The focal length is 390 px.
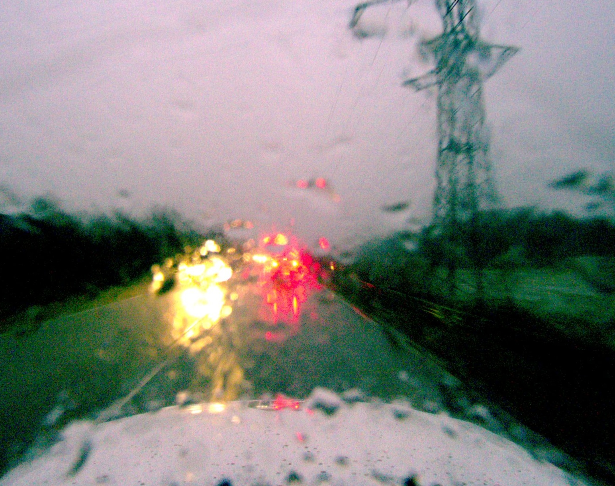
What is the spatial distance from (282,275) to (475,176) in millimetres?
14599

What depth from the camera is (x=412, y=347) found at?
21.5 feet

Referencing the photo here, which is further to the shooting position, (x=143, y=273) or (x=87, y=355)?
(x=143, y=273)

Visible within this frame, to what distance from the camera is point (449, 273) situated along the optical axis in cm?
921

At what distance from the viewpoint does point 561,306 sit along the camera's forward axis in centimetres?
452

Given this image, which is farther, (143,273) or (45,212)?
(143,273)

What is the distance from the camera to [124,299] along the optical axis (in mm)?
13128

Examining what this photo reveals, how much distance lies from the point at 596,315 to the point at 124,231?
28.7 m

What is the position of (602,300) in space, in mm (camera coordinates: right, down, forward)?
(3908, 772, 5544)

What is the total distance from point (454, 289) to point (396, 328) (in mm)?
1808

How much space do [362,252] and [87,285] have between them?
14380mm

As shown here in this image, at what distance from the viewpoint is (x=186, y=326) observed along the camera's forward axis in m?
8.33

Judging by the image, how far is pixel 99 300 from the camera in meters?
13.1

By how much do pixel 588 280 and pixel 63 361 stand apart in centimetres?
755

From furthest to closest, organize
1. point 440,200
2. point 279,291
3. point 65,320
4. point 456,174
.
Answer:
1. point 440,200
2. point 456,174
3. point 279,291
4. point 65,320

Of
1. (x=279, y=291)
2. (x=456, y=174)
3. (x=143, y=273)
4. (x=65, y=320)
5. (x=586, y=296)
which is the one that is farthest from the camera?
(x=143, y=273)

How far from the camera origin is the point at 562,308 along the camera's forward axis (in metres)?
4.49

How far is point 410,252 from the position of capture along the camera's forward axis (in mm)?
10889

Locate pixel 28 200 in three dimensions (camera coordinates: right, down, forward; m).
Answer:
(-14.07, -2.12, 18.24)

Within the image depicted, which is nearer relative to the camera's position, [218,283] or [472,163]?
[218,283]

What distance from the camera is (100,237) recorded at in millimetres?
26961

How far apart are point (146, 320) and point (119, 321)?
63 centimetres

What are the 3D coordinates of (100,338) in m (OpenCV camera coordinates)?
(-3.87, 1.75, 6.80)
